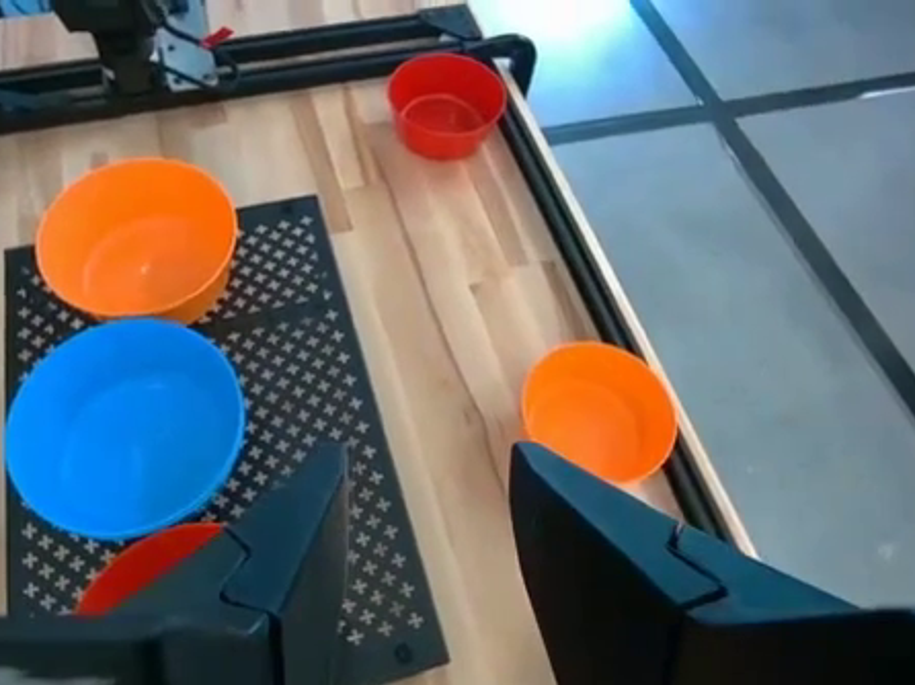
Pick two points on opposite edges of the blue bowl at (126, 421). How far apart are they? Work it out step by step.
Real size ~ 11.9 cm
Opposite edges: (8, 472), (239, 386)
Size in the image = sqrt((239 - 8)**2 + (472 - 386)**2) = 246 px
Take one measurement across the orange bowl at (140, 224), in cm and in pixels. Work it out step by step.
Real size ~ 11.7 cm
Opposite edges: (39, 230), (235, 245)
Size in the image = sqrt((235 - 39)**2 + (245 - 230)**2) = 197 px
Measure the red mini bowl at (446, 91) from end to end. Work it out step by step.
Real size ~ 11.6 cm
Opposite edges: (392, 106), (503, 106)
Size in the image = 503 - 392 = 111 px
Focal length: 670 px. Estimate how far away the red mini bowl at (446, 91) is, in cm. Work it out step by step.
Distance from the camera = focal length * real size / size in the image = 670 * 11.6 / 111 = 70.0 cm
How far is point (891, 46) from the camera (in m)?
2.156
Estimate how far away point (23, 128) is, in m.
0.683
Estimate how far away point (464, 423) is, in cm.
55.1
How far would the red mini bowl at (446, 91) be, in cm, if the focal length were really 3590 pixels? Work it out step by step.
Distance from the camera = focal length * real size / size in the image = 3590 * 11.6 / 111 = 375.2 cm
